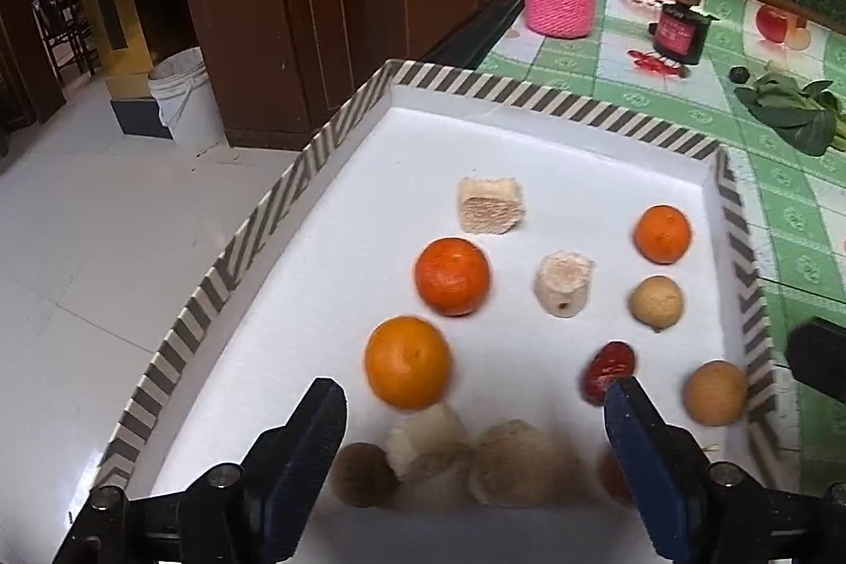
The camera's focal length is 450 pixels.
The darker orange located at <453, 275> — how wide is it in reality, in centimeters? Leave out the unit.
3.2
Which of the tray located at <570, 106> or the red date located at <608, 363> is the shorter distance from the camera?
red date
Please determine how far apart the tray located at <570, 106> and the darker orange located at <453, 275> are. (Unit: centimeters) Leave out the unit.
14.9
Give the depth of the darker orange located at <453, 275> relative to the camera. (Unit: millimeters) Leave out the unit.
178
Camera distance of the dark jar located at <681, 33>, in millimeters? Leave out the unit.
392
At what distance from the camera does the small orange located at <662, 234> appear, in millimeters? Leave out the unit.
210
